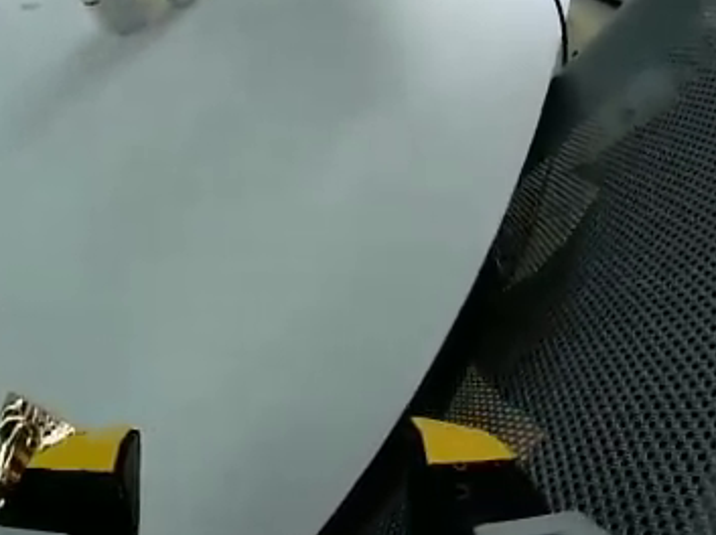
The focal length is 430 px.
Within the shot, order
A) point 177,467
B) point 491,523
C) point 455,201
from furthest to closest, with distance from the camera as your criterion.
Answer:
1. point 455,201
2. point 177,467
3. point 491,523

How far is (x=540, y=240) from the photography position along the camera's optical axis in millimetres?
202

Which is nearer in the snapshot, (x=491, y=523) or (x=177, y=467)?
(x=491, y=523)

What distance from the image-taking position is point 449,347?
0.573ft

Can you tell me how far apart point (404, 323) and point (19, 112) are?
1.062 feet

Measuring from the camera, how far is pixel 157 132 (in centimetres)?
22.3

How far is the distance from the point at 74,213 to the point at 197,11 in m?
0.211

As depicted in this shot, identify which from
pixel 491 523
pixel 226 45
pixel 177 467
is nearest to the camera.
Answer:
pixel 491 523

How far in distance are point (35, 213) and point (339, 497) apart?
223mm

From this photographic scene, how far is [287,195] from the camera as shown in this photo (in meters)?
0.201

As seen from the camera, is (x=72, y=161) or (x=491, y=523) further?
(x=72, y=161)

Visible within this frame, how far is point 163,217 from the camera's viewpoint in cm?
19.5

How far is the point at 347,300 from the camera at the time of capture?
17.8 centimetres

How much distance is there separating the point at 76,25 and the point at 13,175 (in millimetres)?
206

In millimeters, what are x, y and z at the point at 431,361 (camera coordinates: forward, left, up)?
(167, -30, -37)

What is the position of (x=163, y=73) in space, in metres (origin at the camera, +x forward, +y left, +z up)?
(0.251, 0.130, 0.134)

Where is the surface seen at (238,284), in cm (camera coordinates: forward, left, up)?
(18.0, 5.1, -0.8)

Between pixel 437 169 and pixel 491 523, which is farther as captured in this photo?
pixel 437 169

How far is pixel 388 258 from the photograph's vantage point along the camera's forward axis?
187mm

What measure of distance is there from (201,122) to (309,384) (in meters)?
0.161

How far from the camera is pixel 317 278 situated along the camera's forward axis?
0.182m

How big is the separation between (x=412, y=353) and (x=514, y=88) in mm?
179

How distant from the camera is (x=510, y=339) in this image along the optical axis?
0.596ft
